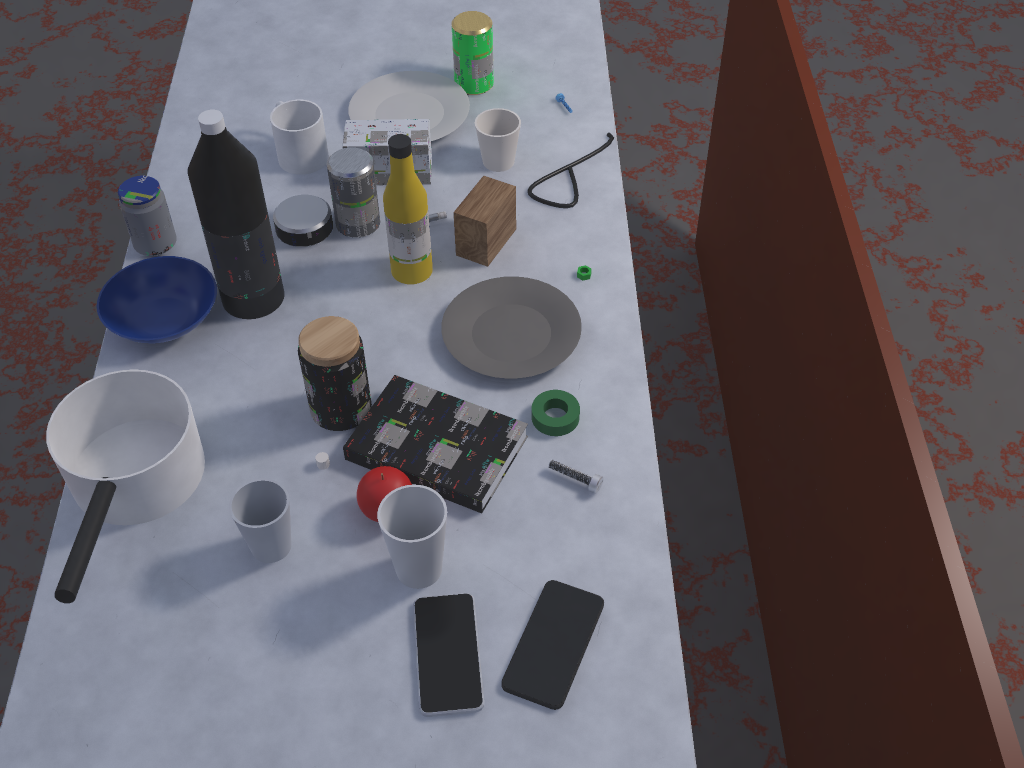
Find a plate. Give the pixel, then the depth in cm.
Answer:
[413, 100], 202.1 cm

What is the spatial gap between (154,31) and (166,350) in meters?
2.141

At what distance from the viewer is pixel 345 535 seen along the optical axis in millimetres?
1468

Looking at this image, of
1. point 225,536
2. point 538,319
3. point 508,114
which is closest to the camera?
point 225,536

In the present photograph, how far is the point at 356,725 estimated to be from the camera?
4.295 feet

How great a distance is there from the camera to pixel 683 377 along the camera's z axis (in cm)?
262.8

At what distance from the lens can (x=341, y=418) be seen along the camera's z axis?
154.6cm

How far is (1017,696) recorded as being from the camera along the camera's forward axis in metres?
2.141

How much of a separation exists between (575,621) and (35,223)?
83.09 inches

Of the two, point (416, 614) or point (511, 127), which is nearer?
point (416, 614)

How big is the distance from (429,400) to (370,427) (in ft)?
0.278

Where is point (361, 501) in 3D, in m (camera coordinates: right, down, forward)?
(-0.178, 0.139, 1.446)

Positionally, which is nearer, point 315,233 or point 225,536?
point 225,536

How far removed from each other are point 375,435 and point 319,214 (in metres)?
0.420

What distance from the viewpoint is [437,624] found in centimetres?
137.9

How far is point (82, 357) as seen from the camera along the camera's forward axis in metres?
2.680

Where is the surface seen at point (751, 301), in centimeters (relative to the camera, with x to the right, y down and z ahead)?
(44.3, -15.3, 226.7)

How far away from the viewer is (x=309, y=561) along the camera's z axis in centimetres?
144.4
